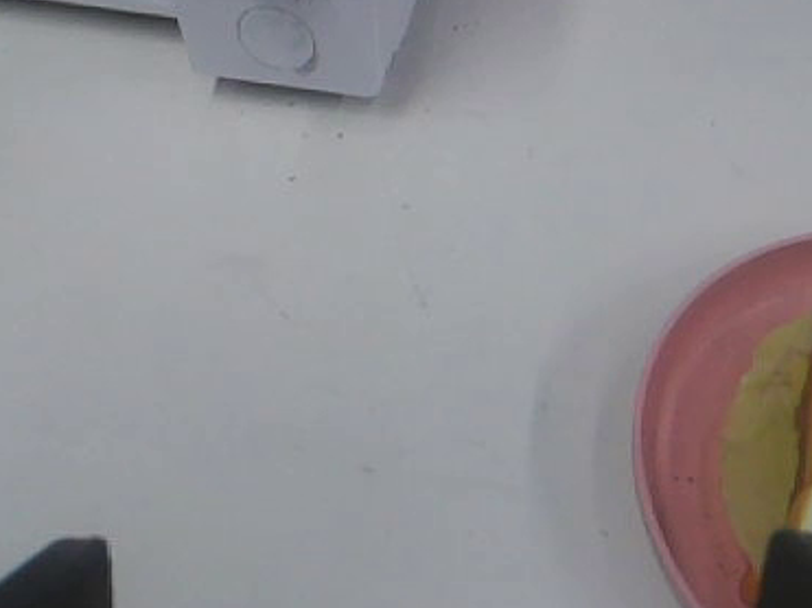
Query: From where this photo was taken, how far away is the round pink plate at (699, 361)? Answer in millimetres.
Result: Somewhere near 431 mm.
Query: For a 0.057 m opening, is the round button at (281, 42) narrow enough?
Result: yes
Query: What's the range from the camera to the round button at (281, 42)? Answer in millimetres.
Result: Roughly 492 mm from the viewpoint.
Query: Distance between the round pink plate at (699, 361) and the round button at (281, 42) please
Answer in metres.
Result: Somewhere around 0.232 m.
